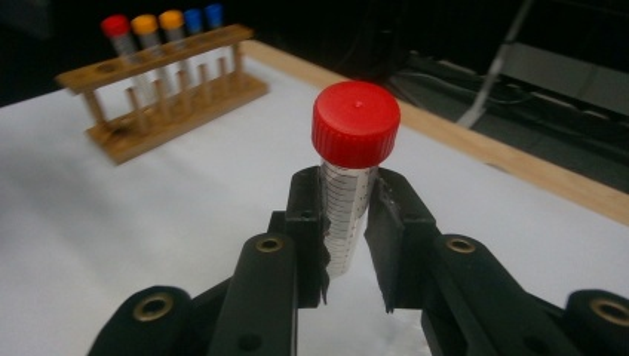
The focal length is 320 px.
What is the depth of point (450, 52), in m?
2.017
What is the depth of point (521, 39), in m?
1.439
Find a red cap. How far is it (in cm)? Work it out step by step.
Position in the image: (356, 109)
Edge pixels: (353, 166), (359, 82)
Apparent size = √((359 − 353)² + (166 − 82)²) = 84 px
Real size ≈ 1.8 cm
Distance = focal length × real size / apparent size = 320 × 1.8 / 84 = 6.9 cm
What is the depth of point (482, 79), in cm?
196.8
